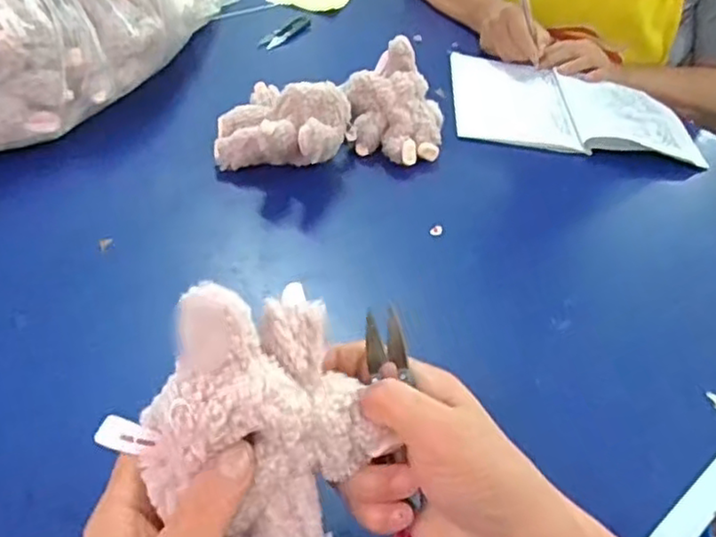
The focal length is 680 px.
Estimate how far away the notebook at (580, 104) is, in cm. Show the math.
Edges: (453, 93), (689, 134)
True size ~ 27.5 cm
Size in pixels = sqrt((689 - 453)**2 + (134 - 93)**2) = 240 px
Depth = focal length * true size / size in pixels = 680 * 27.5 / 240 = 77.9 cm
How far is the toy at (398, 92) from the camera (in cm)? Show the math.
Edges: (401, 34), (401, 165)
True size ~ 12.9 cm
Size in pixels = 165 - 34 = 131 px
Depth = focal length * true size / size in pixels = 680 * 12.9 / 131 = 67.0 cm
